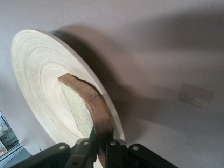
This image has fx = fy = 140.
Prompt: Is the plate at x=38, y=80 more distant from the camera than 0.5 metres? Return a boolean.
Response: false

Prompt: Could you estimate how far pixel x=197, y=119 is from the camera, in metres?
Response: 0.148

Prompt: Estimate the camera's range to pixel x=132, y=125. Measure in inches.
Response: 8.4

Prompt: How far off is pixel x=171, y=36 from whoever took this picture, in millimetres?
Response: 129

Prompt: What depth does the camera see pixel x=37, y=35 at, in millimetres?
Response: 191

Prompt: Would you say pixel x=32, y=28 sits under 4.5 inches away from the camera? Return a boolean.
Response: false

